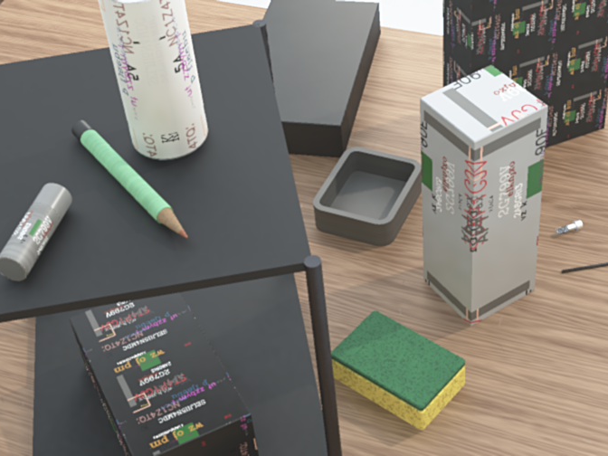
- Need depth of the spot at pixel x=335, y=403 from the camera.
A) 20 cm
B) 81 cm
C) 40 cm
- B
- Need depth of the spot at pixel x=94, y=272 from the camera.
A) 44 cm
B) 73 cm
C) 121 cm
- B
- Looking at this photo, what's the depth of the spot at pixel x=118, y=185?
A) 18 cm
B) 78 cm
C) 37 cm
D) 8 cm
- B
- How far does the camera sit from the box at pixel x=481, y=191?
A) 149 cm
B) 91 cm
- B
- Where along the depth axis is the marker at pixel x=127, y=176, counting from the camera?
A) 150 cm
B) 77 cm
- B
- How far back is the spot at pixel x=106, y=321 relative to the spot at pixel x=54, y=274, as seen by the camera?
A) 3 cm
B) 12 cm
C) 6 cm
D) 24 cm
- D
